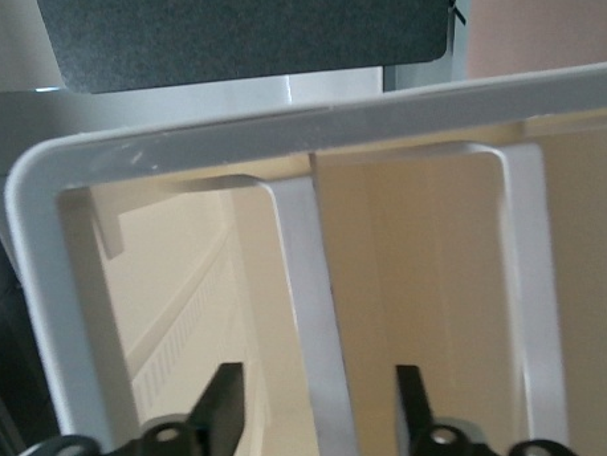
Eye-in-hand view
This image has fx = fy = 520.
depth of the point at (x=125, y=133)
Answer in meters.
approx. 0.132 meters
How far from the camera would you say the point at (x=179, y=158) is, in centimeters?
approx. 13.4 centimeters
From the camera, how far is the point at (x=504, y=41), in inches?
approx. 18.9 inches
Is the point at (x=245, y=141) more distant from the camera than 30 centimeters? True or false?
false
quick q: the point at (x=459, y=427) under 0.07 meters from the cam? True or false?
false
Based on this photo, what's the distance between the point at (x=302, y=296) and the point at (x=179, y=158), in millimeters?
approx. 51 millimeters
